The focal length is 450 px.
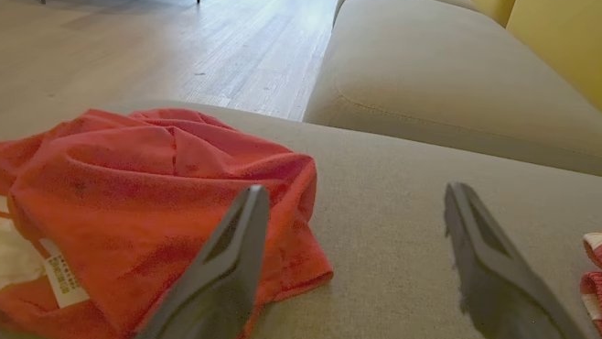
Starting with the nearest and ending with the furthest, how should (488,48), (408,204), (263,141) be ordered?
(263,141) → (408,204) → (488,48)

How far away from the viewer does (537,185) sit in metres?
0.44

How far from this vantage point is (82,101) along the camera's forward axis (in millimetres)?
1293

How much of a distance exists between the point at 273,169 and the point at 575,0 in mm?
1192

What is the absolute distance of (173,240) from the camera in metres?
0.25

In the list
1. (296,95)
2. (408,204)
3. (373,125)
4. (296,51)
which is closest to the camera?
(408,204)

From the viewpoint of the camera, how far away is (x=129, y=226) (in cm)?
24.4

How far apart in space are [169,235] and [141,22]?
6.324 feet

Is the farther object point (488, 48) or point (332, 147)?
point (488, 48)

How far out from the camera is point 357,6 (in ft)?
4.21

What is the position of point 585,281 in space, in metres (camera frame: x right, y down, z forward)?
(0.206, 0.082, 0.302)

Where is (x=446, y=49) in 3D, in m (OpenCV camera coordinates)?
(0.330, -0.274, 0.982)

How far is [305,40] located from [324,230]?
189.9cm

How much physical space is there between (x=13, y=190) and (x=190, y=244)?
0.09m

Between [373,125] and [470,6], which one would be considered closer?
[373,125]

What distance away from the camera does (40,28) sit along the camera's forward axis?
1699mm

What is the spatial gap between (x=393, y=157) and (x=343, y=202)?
113 millimetres

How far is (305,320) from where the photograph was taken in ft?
0.87

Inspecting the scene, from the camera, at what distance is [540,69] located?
100.4cm

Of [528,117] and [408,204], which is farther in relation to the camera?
[528,117]

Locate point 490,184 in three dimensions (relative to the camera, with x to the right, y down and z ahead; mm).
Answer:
(189, 15, 429)

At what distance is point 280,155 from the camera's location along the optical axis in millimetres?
310

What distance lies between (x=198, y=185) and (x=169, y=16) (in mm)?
2002
